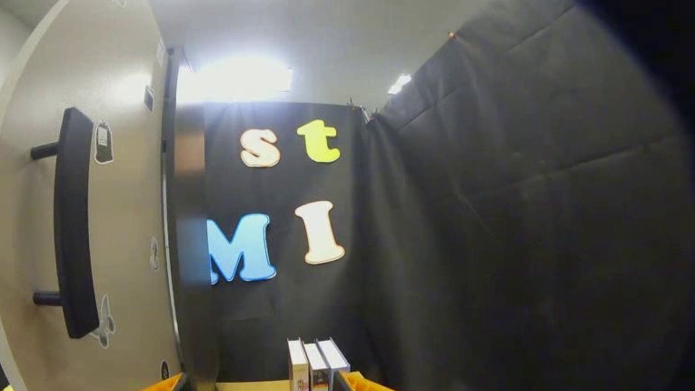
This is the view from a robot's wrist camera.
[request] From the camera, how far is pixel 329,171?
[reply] About 147.9 cm from the camera.
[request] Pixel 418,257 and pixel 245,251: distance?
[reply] I'd say 73.2 cm.
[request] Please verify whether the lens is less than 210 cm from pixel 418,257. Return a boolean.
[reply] true
